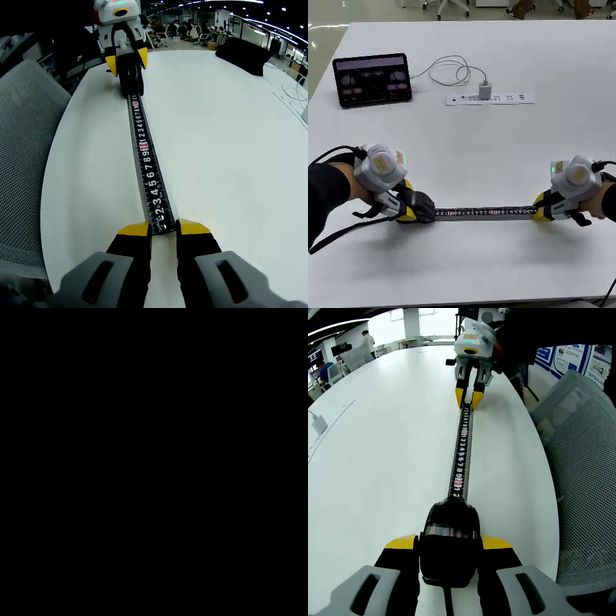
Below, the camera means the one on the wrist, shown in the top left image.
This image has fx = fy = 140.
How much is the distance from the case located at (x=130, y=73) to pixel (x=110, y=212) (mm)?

227 millimeters

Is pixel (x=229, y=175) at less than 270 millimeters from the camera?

yes

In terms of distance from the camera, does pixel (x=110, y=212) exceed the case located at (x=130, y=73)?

no

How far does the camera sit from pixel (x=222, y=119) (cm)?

20.0 centimeters

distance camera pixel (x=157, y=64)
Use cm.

37.5 centimeters

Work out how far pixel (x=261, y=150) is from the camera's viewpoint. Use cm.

15.8 centimeters

